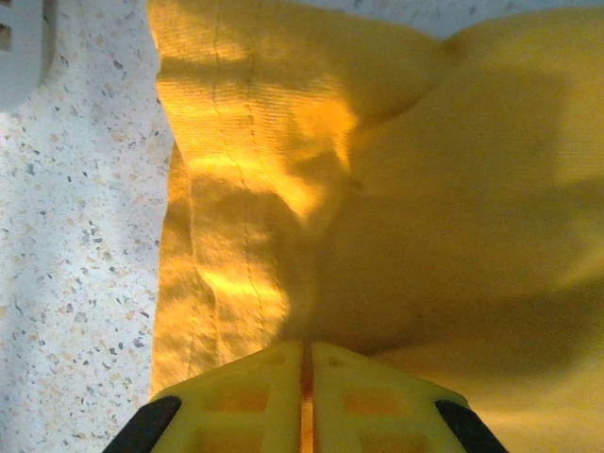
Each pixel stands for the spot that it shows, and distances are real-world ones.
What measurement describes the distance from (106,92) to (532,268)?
12.2 centimetres

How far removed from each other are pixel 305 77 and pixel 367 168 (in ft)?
0.08

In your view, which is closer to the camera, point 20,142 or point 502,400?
point 502,400

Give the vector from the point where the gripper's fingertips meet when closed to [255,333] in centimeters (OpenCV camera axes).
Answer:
(-1.4, -0.6, 0.4)

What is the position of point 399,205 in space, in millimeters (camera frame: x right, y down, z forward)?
(22, -5, 84)

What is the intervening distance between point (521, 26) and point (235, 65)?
5.9cm

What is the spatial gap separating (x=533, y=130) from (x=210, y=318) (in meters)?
0.09

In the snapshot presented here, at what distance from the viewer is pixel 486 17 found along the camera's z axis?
7.5cm

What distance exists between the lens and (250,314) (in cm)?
9.7

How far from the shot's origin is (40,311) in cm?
13.4

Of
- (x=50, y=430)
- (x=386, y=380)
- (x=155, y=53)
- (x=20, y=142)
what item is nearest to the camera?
(x=386, y=380)

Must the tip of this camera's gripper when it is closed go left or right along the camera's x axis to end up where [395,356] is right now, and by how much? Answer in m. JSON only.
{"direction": "right", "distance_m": 0.022}

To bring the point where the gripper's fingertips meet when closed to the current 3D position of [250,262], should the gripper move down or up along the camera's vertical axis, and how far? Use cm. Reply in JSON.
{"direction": "up", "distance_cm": 2.5}

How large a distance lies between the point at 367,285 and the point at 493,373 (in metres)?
0.04

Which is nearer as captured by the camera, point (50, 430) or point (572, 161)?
point (572, 161)

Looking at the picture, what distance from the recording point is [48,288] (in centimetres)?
13.1

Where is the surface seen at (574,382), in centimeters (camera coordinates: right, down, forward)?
(6.1, 3.5, 8.1)

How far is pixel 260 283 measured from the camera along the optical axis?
0.306ft

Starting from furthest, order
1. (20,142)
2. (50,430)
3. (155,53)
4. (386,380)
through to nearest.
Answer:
1. (50,430)
2. (20,142)
3. (155,53)
4. (386,380)

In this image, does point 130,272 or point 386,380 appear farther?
point 130,272

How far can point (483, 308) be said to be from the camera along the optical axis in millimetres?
83

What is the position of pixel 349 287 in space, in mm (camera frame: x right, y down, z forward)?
(12, 15, 90)

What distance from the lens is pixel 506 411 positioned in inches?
3.43

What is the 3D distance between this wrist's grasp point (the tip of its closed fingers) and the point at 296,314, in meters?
0.01

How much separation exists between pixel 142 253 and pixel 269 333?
0.161 ft

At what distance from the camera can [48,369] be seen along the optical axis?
5.43 inches

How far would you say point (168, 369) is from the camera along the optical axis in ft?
0.37
